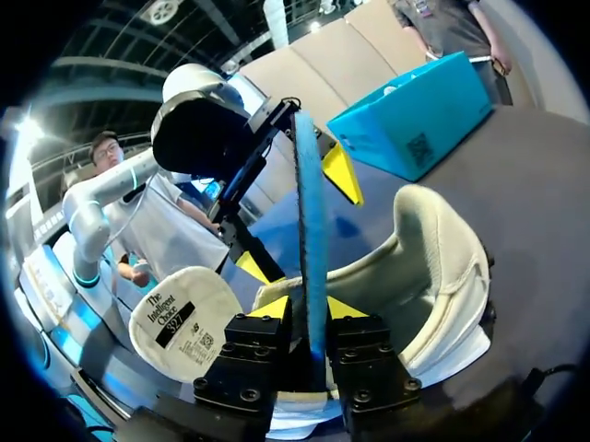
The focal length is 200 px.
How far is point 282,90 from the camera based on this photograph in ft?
5.13

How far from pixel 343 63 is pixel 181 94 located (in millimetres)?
2278

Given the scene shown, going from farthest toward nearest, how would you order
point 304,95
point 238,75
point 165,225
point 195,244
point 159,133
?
point 304,95
point 238,75
point 195,244
point 165,225
point 159,133

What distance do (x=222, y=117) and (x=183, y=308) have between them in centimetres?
14.4

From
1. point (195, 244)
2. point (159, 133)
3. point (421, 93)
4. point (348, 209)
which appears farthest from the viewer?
point (195, 244)

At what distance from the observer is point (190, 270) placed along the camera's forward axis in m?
0.10

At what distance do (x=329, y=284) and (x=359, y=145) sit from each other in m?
0.38

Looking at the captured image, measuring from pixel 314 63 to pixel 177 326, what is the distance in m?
2.33

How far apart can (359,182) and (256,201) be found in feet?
6.28

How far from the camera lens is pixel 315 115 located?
173.4cm

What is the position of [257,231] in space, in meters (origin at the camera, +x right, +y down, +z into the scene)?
(-0.204, 0.021, 0.770)

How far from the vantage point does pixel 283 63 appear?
1.47 meters

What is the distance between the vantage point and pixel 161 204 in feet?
2.18

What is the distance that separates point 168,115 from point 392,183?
0.34m

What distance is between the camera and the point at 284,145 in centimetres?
172.5

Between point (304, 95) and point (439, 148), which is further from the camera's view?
point (304, 95)

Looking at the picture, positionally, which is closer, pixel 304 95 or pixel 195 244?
pixel 195 244

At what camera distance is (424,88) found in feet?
0.67

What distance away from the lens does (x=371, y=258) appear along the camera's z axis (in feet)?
0.36

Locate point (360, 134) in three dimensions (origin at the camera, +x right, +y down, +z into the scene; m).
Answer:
(0.104, -0.179, 0.340)

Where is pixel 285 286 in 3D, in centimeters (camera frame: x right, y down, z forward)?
(-1.4, 3.7, 11.4)

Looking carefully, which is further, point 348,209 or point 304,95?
point 304,95

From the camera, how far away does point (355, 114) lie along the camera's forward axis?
281 millimetres
